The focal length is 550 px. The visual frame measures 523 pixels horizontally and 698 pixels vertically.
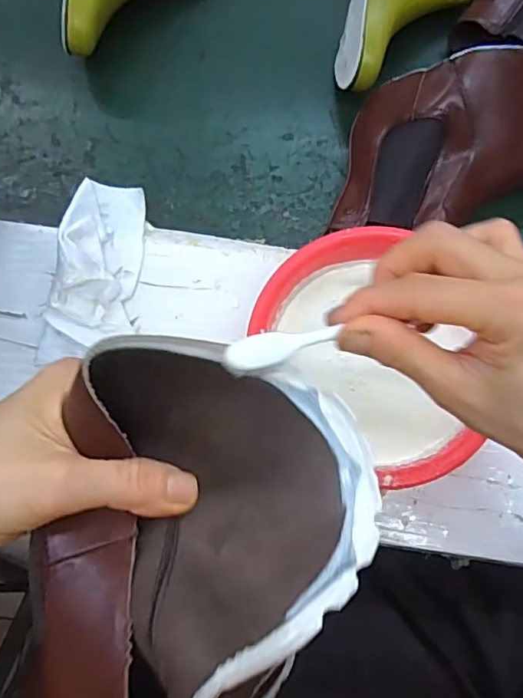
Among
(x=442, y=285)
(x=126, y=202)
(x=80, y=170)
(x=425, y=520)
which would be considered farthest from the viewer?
(x=80, y=170)

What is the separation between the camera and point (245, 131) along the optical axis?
0.577m

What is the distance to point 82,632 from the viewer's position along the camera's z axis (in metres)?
0.241

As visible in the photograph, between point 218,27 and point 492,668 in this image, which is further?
point 218,27

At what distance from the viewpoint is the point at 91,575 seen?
246mm

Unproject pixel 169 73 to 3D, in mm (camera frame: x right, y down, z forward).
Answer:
(-96, -292, 599)

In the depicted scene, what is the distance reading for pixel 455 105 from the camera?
459 millimetres

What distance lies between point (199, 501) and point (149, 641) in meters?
0.062

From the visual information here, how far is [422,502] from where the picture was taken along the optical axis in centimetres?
44.6

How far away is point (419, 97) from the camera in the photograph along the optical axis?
0.476 meters

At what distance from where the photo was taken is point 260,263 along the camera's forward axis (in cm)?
49.5

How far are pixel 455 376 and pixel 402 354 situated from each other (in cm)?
2.6

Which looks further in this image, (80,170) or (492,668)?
(80,170)

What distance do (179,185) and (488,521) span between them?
0.427 meters

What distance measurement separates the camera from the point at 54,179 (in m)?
0.572

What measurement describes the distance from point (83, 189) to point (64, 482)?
32.7 centimetres

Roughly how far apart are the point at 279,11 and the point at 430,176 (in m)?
0.280

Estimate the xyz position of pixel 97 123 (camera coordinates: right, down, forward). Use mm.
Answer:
(-167, -232, 587)

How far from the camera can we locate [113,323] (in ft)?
1.567

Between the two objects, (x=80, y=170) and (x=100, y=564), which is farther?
(x=80, y=170)

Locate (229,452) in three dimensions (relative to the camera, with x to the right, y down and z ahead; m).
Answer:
(-0.014, 0.048, 0.259)

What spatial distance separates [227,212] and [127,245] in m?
0.109

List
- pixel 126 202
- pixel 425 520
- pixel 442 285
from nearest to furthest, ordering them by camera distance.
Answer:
pixel 442 285 → pixel 425 520 → pixel 126 202
